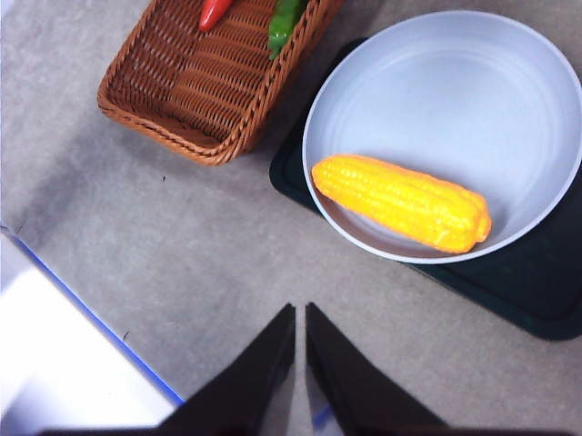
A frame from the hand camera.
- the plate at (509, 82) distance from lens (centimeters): 31.2
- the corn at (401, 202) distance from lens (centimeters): 27.9
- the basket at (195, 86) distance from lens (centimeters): 43.6
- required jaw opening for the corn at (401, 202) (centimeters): 4.5
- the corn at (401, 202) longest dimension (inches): 5.3
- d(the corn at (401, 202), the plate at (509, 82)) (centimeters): 13.3
